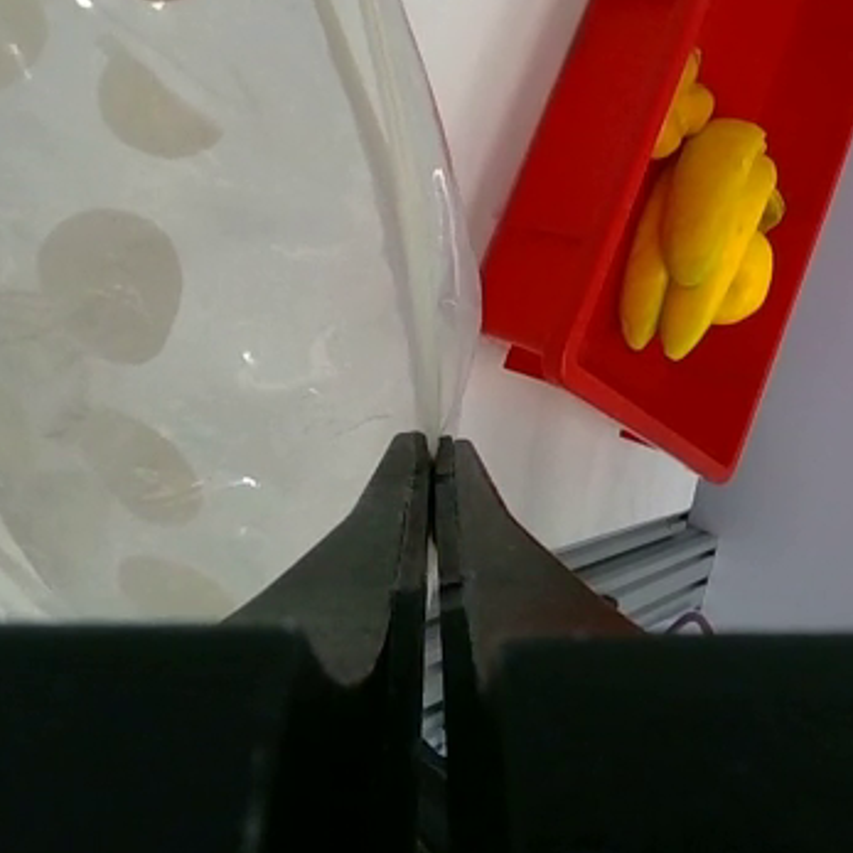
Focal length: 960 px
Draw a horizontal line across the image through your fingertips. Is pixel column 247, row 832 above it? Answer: No.
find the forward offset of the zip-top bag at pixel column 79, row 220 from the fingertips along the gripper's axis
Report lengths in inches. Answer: 6 in.
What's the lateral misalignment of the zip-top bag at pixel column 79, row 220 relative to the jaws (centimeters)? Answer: 13 cm to the left.
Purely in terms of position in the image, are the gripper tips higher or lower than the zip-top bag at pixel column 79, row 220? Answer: Lower.
